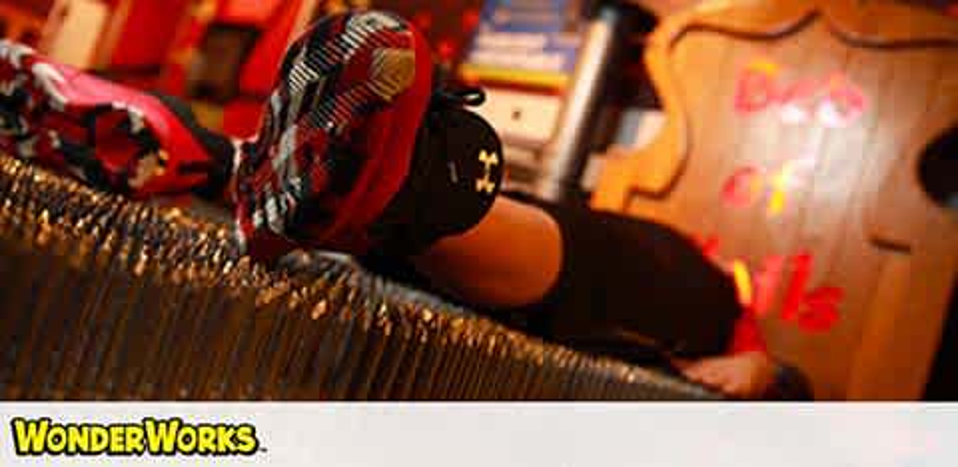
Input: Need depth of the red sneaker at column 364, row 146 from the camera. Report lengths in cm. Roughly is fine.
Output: It's about 91 cm away.
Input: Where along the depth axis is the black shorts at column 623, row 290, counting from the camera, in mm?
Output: 1313 mm.
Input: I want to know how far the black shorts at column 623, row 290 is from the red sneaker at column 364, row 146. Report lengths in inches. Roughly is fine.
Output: My estimate is 19 in.
